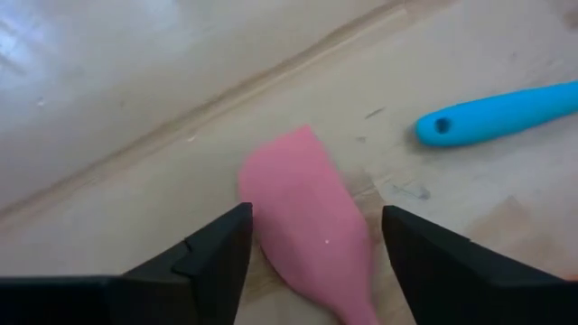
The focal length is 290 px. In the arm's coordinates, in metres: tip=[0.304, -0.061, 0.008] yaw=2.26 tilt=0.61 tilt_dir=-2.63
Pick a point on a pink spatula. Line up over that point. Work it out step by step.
Pink spatula: at (311, 229)
Going straight down, the gripper lands at: (313, 218)
Gap right in the image ≈ -0.001 m
Gap up in the image ≈ -0.004 m
Image right, in the arm's axes = (cos(yaw), sin(yaw)) = (cos(2.26), sin(2.26)) = (-0.636, 0.772)
Image up, in the arm's axes = (-sin(yaw), cos(yaw)) = (-0.772, -0.636)
Move = gap right * image right + gap up * image up = -0.001 * (-0.636, 0.772) + (-0.004) * (-0.772, -0.636) = (0.004, 0.002) m
Goal = tip + move = (0.304, -0.061) + (0.004, 0.002) = (0.308, -0.059) m
Length of the move = sqrt(0.004^2 + 0.002^2) = 0.004 m
Lined up before the move (within 0.02 m)? 0.004 < 0.02, so yes
